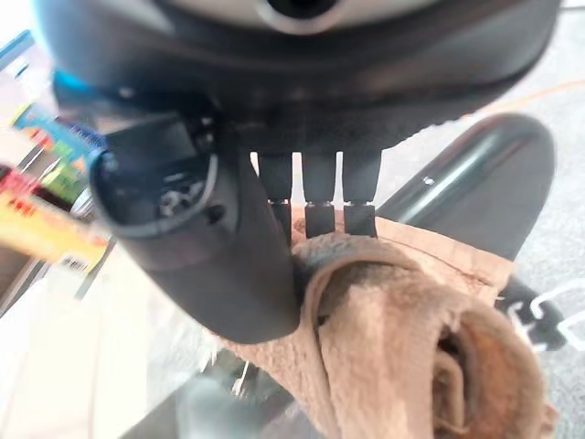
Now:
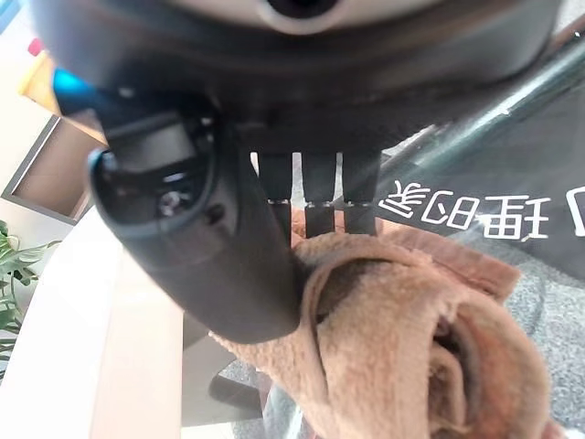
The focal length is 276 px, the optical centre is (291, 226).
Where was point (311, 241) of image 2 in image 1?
moved
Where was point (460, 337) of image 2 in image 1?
moved
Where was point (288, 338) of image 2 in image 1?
moved
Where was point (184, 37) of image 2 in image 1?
on the gripper
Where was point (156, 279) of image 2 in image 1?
on the gripper
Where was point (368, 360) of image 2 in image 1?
moved
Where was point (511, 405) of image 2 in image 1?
moved
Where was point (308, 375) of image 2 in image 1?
moved
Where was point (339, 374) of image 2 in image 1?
moved
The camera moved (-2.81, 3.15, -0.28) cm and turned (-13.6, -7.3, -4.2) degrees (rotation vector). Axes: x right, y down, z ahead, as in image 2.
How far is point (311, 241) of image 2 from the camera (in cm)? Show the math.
Match in image 1: it moved, so can't triangulate
Depth by eye ≈ 9.2 cm
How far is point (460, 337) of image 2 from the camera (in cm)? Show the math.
Match in image 1: it moved, so can't triangulate
Depth by eye ≈ 7.1 cm
